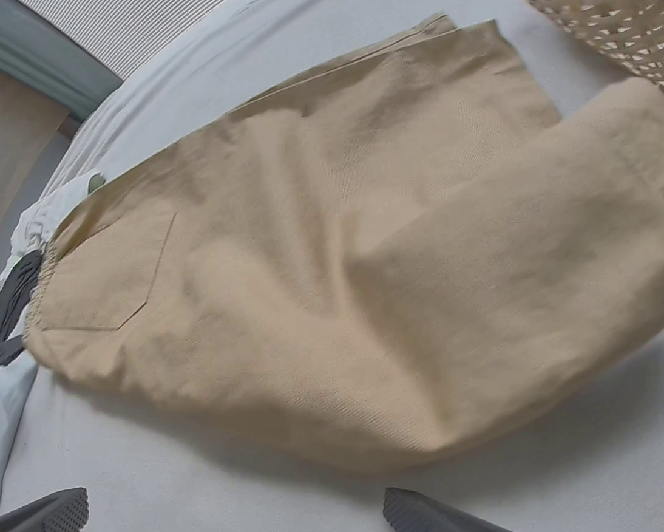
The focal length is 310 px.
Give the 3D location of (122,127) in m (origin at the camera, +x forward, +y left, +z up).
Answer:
(0.526, 0.390, 0.299)

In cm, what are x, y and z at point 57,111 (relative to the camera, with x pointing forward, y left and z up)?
(94.7, 105.1, 72.2)

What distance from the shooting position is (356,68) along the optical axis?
7.76 inches

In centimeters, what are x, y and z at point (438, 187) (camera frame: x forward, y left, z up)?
(15.5, -5.1, 3.7)

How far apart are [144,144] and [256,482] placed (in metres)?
0.466

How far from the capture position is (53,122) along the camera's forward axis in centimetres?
92.3

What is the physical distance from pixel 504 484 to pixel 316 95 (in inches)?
9.00

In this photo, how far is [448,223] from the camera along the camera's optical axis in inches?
4.23

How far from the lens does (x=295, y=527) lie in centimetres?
9.9

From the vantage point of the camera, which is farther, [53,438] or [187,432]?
[53,438]

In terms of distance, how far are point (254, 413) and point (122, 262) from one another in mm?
190

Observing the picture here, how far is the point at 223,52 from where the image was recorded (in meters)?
0.427

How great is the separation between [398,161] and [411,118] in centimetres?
3.2

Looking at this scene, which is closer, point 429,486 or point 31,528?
point 31,528

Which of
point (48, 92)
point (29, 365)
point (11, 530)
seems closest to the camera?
point (11, 530)

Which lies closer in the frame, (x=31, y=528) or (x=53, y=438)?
(x=31, y=528)

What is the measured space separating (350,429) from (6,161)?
52.78 inches

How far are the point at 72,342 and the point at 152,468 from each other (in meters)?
0.128

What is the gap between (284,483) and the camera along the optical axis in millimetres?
111

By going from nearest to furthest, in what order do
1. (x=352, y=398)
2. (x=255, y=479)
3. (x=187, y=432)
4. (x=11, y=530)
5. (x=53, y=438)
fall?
(x=11, y=530), (x=352, y=398), (x=255, y=479), (x=187, y=432), (x=53, y=438)

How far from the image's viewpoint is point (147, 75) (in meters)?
0.740

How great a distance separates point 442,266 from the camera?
0.101 metres

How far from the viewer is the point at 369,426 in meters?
0.086
